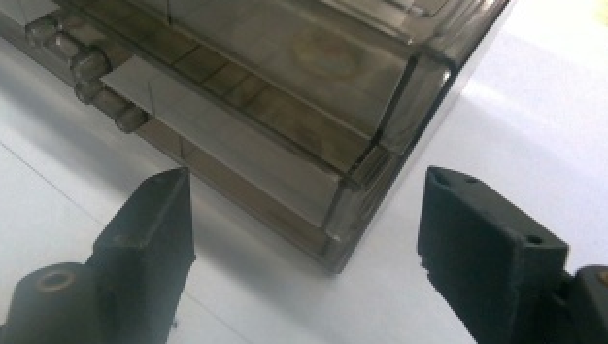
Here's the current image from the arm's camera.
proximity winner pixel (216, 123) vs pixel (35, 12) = pixel (216, 123)
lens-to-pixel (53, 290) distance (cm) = 6.0
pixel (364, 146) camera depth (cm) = 11.3
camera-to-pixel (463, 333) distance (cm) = 16.1
